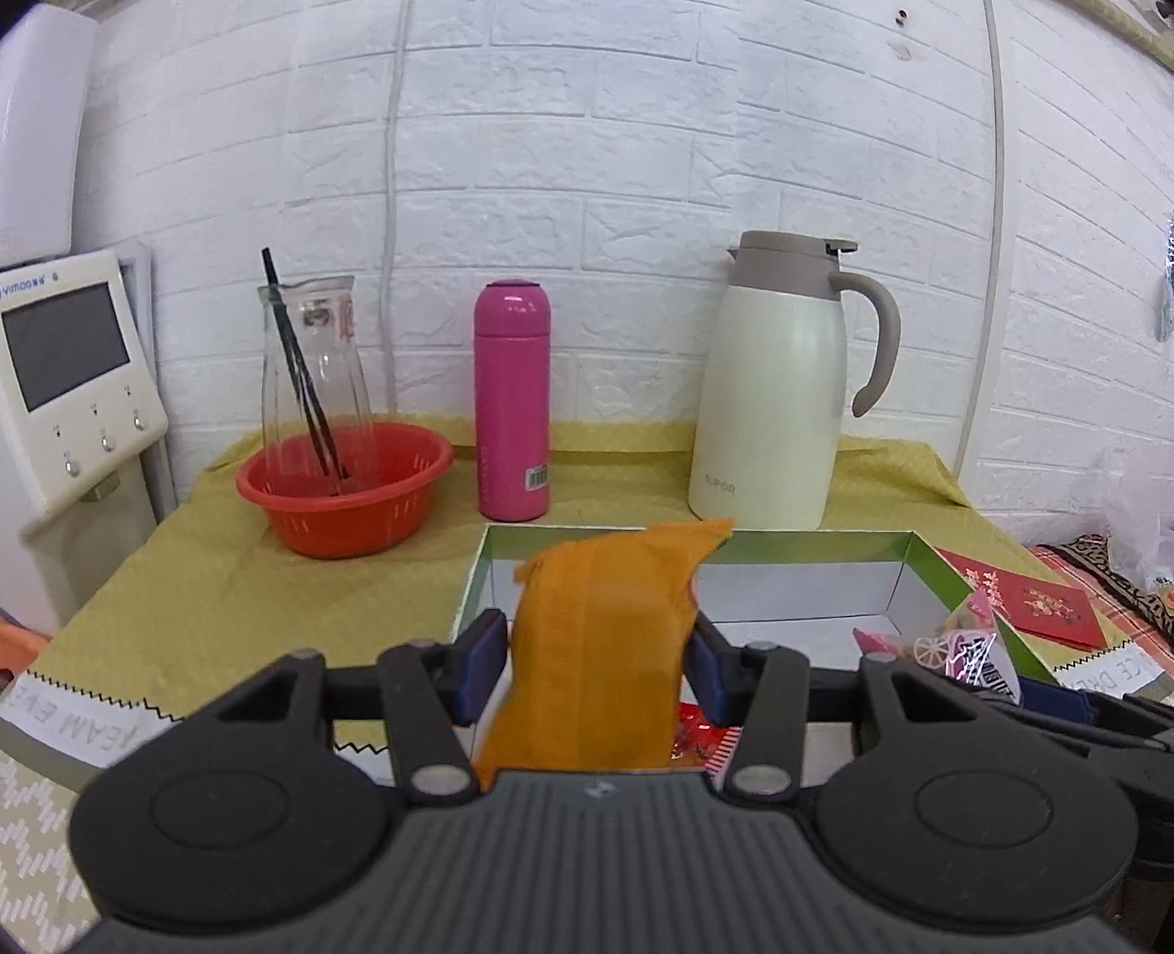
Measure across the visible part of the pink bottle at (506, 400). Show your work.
Real span ≈ 6.2 cm
Endpoints: (475, 400), (549, 400)
Span in pixels = 549 - 475 = 74 px
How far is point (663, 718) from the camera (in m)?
0.118
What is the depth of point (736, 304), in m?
0.427
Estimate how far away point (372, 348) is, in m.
0.488
